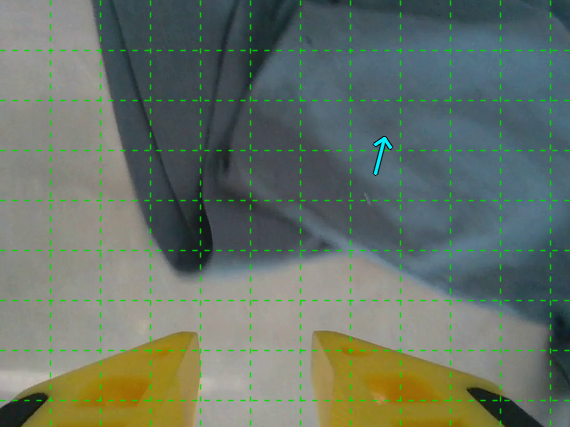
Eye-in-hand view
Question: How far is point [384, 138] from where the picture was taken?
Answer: Roughly 7.1 in

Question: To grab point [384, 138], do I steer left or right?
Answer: Right

